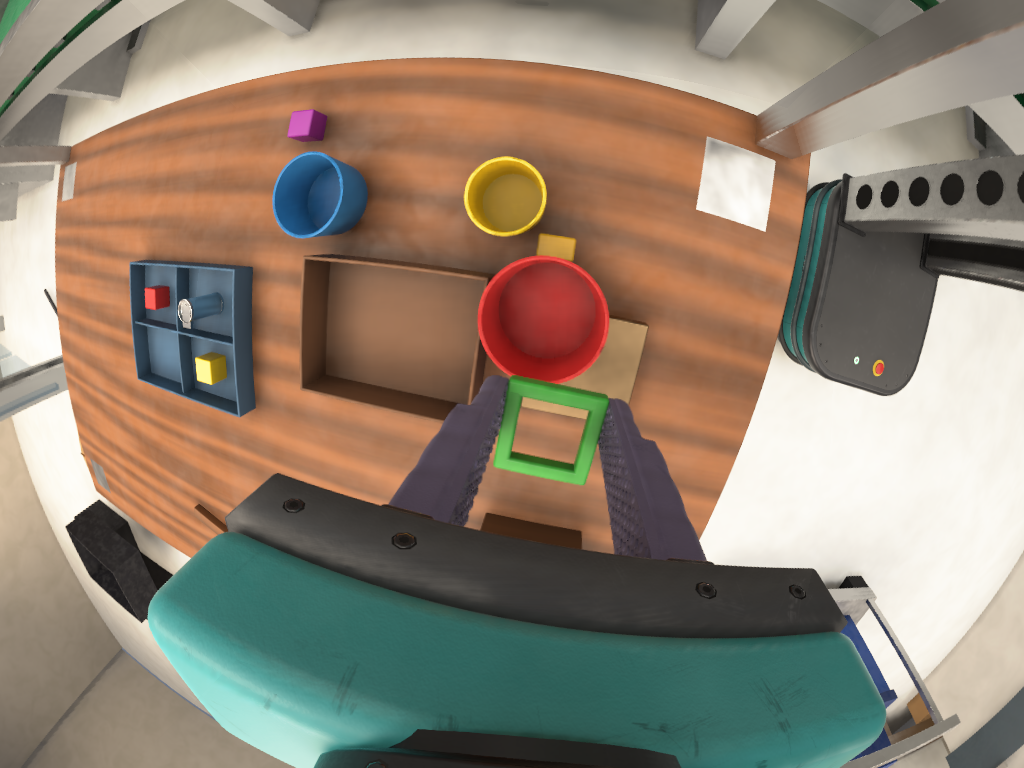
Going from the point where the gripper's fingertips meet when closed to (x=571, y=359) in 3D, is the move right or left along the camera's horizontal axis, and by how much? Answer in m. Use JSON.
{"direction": "right", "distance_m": 0.023}

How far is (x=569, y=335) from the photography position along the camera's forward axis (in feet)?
1.030

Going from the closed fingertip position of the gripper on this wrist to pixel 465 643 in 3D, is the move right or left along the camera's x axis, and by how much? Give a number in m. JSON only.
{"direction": "left", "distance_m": 0.028}

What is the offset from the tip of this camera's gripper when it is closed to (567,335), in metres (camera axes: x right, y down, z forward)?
(0.022, -0.051, 0.107)

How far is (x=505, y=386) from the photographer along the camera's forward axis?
192mm

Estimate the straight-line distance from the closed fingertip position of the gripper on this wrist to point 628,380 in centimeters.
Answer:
14.0

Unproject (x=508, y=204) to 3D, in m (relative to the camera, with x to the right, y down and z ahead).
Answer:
(-0.003, -0.142, 0.301)

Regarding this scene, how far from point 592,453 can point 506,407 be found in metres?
0.049

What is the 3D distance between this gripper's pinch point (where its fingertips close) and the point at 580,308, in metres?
0.126

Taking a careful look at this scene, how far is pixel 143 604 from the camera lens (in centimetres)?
155.0

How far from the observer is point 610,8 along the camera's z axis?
84.0 centimetres

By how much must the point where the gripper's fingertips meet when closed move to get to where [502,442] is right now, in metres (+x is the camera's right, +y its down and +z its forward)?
(-0.026, 0.017, -0.002)

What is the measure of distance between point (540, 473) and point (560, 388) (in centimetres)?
4.7

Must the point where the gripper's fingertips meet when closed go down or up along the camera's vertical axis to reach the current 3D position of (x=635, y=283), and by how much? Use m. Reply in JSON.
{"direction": "up", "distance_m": 0.094}

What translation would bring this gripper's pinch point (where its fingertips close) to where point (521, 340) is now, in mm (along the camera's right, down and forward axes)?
(-14, -47, 113)

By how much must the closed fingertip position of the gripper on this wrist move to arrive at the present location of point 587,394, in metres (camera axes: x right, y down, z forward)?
(0.015, -0.008, -0.013)

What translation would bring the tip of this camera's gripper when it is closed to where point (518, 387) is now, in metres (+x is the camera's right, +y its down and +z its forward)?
(-0.018, -0.011, -0.012)

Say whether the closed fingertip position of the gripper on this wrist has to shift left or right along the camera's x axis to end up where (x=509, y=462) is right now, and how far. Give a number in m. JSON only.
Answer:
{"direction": "left", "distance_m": 0.023}

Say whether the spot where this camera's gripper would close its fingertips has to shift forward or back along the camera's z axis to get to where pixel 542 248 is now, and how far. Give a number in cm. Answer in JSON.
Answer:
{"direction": "forward", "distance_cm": 8.3}

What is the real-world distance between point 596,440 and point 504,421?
0.047m
